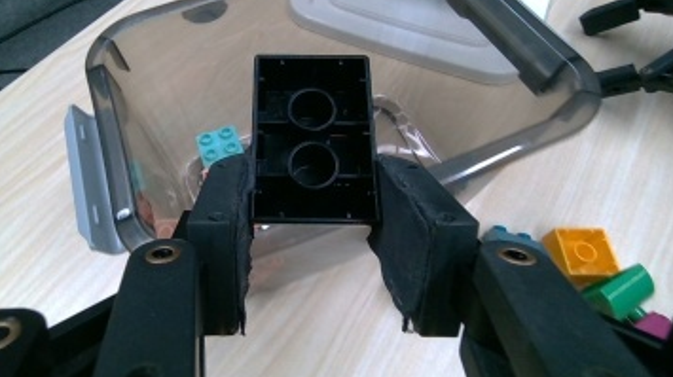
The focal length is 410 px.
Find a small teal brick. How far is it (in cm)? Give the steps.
Position in the image: (218, 144)
Endpoints: (200, 152), (237, 138)
Size in the image = √((237 − 200)² + (152 − 138)²) = 40 px
Actual size ≈ 3.0 cm
Depth = focal length × actual size ÷ size in the image = 410 × 3.0 ÷ 40 = 30.8 cm
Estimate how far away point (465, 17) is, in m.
0.26
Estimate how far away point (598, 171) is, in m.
0.32
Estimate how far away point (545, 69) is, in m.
0.22
